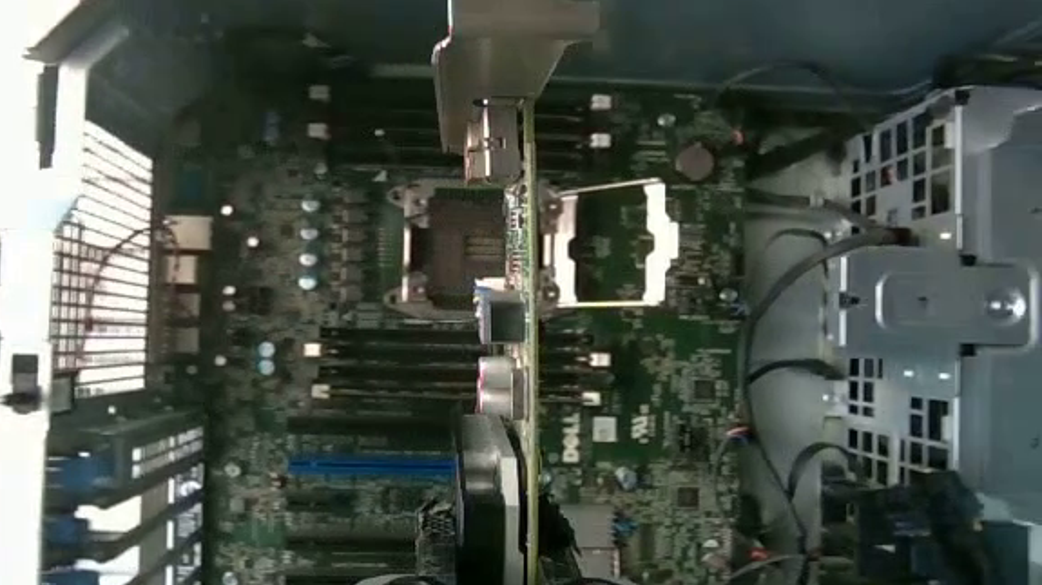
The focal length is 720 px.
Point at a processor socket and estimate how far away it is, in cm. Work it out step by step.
Location: (446, 243)
Edges: (443, 319), (450, 182)
Apparent size = √((450 - 443)² + (319 - 182)²) = 137 px
True size ≈ 7.4 cm
Distance from the camera = focal length × true size / apparent size = 720 × 7.4 / 137 = 38.9 cm
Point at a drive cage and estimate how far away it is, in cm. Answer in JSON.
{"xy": [952, 297], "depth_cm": 30.9}
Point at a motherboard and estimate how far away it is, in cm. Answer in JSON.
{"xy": [334, 332], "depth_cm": 37.4}
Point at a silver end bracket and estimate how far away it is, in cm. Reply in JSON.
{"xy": [508, 17], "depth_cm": 11.9}
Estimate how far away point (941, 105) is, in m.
0.324
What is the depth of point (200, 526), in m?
0.373
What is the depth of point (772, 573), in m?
0.375
